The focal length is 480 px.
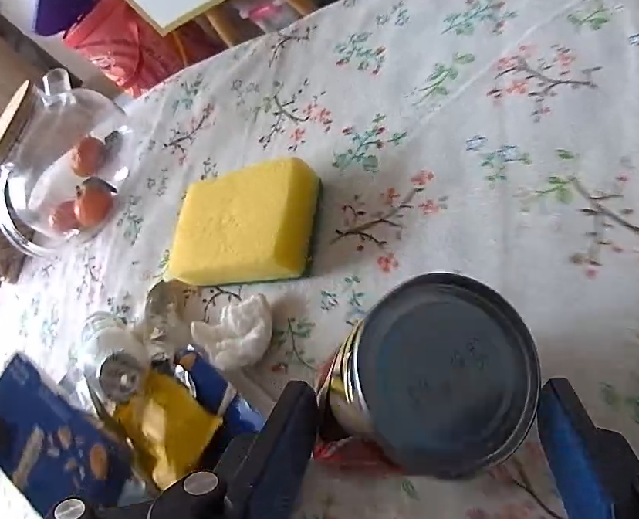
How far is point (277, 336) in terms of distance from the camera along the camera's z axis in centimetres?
24.2

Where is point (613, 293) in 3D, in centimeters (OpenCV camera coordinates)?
(11.1, 1.3, 15.6)

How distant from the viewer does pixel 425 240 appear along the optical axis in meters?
0.214

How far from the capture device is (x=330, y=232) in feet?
0.815

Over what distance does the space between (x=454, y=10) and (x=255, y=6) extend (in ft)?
2.533

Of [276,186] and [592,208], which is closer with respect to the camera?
[592,208]

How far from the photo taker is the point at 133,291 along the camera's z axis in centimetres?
33.1

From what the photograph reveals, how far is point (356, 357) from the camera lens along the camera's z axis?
0.115 metres

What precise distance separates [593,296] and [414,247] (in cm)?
8.4

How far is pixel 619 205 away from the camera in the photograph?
0.547 ft

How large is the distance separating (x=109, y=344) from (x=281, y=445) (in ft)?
0.541

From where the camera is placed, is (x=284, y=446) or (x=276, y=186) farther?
(x=276, y=186)

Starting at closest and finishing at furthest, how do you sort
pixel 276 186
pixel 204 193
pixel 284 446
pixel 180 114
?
pixel 284 446
pixel 276 186
pixel 204 193
pixel 180 114

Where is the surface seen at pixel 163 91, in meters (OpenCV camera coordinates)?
(-0.157, -0.159, 0.427)

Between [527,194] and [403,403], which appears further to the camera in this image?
[527,194]

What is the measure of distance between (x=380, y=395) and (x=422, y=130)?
16.9 centimetres

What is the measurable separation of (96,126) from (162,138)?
0.061 meters

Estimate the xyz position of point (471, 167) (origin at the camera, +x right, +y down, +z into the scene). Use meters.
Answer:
(0.071, -0.044, 0.215)

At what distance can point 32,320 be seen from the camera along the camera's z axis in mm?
432

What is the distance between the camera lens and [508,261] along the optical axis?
18.7 centimetres

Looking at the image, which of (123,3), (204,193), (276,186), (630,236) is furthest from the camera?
(123,3)

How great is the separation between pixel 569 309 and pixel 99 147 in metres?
0.428

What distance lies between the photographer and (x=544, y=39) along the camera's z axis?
219 millimetres
